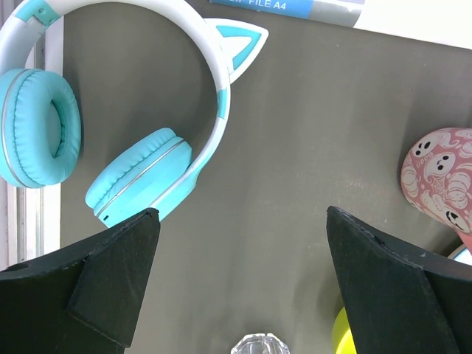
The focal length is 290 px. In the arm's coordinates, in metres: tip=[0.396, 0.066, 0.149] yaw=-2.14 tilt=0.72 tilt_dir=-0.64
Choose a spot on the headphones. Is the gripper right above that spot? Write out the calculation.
Headphones: at (155, 175)
Where the gripper would land: (235, 177)
Gap right in the image ≈ -0.058 m
Gap up in the image ≈ 0.014 m
Image right, in the arm's axes = (cos(yaw), sin(yaw)) = (cos(-2.14), sin(-2.14)) = (-0.539, -0.842)
Image up, in the arm's axes = (-sin(yaw), cos(yaw)) = (0.842, -0.539)
Move = gap right · image right + gap up · image up = -0.058 · (-0.539, -0.842) + 0.014 · (0.842, -0.539) = (0.043, 0.041) m
New position = tip + move = (0.396, 0.066) + (0.043, 0.041) = (0.439, 0.107) m
Length of the move = √(0.043² + 0.041²) = 0.059 m
Lined up (within 0.02 m)? 0.059 ≥ 0.02, so no
